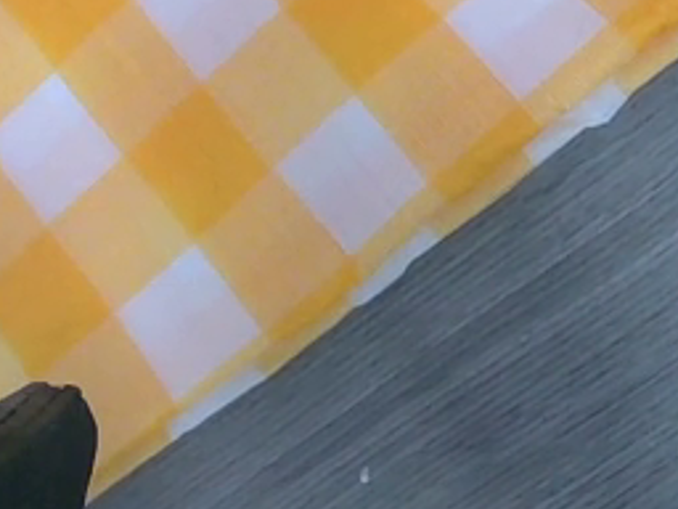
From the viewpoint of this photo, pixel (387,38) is 0.228 meters away.
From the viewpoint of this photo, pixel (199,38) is 0.238 meters away.
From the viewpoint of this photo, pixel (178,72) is 0.238 meters away.
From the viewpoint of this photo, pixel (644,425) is 0.222 meters away.
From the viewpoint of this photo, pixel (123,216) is 0.240 meters away.
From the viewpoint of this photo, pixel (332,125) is 0.230 meters away.
